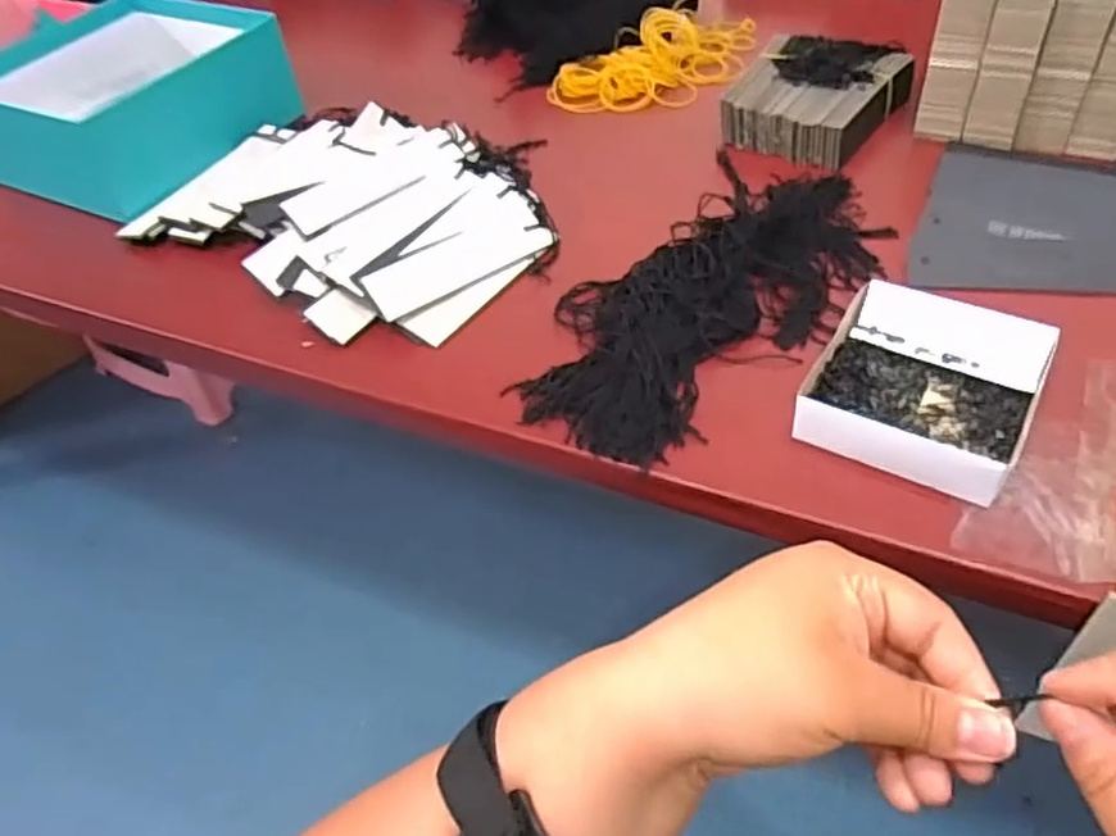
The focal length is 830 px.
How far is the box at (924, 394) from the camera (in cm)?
42.0
